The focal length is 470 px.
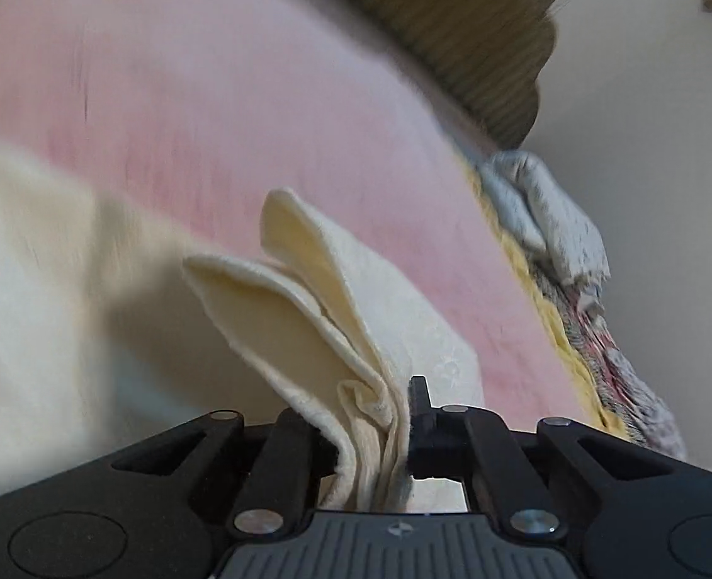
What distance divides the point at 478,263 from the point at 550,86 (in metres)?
1.646

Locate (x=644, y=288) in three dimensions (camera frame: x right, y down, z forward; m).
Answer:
(1.111, 0.001, 1.578)

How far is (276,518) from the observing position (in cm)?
6.4

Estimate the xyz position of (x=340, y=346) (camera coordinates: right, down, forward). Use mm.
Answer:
(-3, 13, 103)

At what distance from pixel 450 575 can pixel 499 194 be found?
98.0cm

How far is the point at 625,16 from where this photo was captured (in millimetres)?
1514

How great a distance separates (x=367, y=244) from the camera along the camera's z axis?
335 millimetres

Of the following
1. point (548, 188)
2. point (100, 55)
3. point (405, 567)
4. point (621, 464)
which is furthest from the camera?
point (548, 188)

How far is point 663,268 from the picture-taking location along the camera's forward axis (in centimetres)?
153.9

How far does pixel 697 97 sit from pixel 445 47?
3.854ft

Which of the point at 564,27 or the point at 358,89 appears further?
the point at 564,27

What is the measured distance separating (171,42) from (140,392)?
256mm

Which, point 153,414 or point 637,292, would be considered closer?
point 153,414

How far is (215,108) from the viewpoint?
0.923 feet

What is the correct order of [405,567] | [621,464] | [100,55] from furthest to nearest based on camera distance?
1. [100,55]
2. [621,464]
3. [405,567]

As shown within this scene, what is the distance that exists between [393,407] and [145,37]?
0.963 ft

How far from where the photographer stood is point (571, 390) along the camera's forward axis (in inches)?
21.10

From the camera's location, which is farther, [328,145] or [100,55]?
[328,145]

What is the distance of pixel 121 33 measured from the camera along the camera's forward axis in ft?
0.797

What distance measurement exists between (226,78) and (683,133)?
199.6 centimetres

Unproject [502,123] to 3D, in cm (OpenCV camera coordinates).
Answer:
(61.7, -71.6, 186.2)

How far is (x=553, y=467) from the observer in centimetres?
8.1

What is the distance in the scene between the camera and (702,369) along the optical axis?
134.9cm
